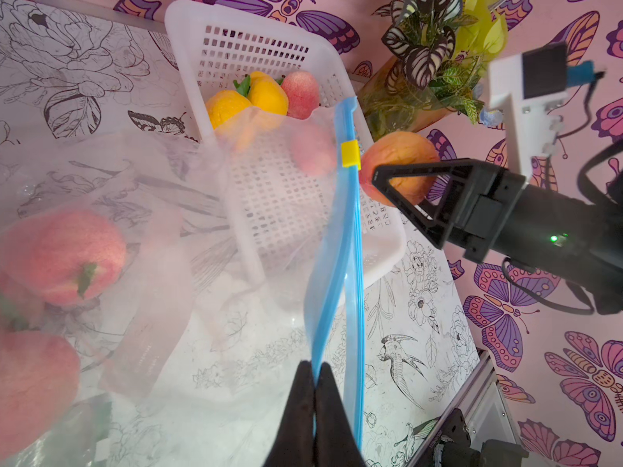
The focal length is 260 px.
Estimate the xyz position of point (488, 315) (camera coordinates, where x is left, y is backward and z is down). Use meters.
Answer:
(-0.447, -0.655, 0.192)

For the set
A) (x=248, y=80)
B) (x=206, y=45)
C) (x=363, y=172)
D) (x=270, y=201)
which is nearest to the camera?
(x=363, y=172)

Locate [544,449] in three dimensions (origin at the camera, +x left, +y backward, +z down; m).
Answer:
(-0.558, -0.623, 0.481)

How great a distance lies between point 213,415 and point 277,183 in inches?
11.62

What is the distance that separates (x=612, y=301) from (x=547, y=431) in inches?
26.53

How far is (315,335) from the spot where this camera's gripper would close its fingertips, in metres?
0.013

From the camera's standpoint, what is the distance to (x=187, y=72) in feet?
0.861

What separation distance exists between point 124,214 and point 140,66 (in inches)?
7.46

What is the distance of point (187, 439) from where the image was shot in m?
0.282

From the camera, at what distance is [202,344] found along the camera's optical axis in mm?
310

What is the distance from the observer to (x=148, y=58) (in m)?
0.349

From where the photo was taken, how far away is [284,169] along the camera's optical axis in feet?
1.404

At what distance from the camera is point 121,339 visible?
26.9 centimetres

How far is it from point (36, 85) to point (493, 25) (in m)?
0.607

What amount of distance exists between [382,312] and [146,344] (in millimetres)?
372

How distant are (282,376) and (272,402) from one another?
30 mm

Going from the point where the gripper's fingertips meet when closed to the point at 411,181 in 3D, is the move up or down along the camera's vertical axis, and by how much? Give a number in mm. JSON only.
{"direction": "up", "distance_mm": 90}

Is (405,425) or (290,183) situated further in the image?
(405,425)

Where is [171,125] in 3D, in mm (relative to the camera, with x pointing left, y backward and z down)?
(184, -346, -134)

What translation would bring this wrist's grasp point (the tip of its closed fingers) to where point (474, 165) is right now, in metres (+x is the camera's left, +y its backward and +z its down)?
(-0.112, -0.084, -0.093)

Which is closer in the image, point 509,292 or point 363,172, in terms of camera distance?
point 363,172

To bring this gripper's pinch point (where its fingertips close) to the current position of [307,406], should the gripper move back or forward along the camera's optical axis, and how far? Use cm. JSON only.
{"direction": "back", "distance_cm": 2.3}

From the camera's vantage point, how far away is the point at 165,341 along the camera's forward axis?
0.290 meters

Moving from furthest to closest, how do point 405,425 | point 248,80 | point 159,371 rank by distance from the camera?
point 405,425 > point 248,80 > point 159,371

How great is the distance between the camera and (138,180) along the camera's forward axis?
310 mm

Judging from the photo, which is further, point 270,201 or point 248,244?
point 270,201

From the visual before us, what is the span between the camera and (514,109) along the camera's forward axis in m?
0.189
